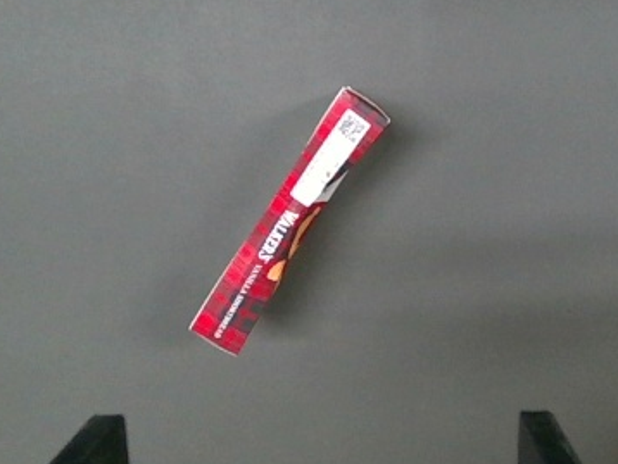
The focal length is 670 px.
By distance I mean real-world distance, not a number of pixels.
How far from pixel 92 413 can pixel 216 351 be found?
143 millimetres

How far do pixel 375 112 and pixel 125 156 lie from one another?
217 mm

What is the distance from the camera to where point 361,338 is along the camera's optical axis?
0.579 metres

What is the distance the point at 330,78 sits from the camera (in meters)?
0.534

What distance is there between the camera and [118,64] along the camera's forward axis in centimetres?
54.7

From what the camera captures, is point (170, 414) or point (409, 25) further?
point (170, 414)

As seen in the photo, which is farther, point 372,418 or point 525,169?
point 372,418

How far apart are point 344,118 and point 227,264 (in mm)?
177

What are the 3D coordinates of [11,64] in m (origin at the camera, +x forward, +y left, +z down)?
(0.553, 0.238, -0.135)

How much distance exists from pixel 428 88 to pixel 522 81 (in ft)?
0.249

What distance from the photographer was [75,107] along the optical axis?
0.556m

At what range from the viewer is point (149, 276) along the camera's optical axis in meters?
0.581

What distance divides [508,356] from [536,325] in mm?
36

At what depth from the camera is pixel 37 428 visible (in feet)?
2.042

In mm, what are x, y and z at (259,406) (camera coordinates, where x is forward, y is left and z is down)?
(598, 41, 152)

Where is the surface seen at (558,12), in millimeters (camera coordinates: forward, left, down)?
(511, -199, -175)

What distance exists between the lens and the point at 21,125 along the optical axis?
0.562m

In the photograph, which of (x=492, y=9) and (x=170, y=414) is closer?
(x=492, y=9)

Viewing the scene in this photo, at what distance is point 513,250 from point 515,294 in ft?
0.126

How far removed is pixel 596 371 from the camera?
0.572 meters

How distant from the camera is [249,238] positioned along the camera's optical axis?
0.504 meters
